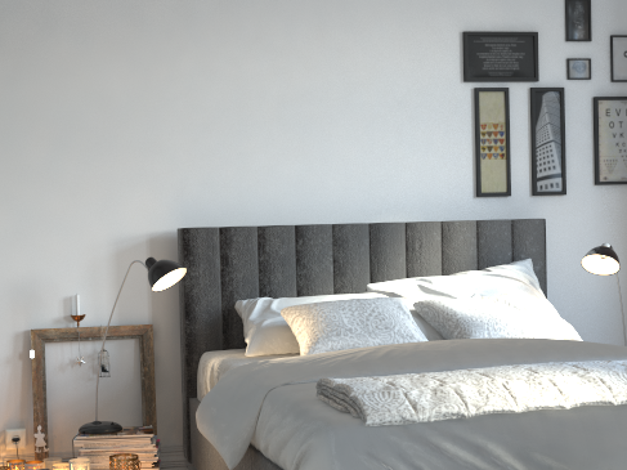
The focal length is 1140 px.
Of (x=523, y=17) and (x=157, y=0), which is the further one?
(x=523, y=17)

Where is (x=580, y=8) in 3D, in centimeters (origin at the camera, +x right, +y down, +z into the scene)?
(124, -106, 552)

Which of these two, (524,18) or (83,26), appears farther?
(524,18)

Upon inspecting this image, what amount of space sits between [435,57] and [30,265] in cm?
207

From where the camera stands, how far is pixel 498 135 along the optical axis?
5.41 meters

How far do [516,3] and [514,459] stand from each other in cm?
296

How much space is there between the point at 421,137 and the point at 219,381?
5.88 feet

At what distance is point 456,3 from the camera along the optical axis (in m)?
5.36

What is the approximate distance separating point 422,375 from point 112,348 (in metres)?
2.02

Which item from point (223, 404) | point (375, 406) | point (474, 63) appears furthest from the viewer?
point (474, 63)

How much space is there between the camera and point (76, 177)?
4883 mm

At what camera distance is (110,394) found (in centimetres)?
492

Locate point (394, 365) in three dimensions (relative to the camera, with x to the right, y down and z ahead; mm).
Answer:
(261, 424, 3750)

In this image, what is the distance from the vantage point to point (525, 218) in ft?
17.9

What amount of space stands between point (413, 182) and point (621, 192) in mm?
1037

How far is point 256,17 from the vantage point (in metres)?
5.11

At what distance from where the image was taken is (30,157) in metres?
4.83

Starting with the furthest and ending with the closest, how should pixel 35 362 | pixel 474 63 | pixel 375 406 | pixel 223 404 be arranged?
pixel 474 63, pixel 35 362, pixel 223 404, pixel 375 406

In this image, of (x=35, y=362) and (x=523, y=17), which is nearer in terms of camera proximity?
(x=35, y=362)

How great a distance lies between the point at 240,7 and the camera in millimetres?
5085

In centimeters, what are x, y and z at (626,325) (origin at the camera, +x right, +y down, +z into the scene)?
(148, 43, 559)

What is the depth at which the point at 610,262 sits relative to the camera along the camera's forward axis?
496 centimetres

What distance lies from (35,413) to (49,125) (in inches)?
48.8
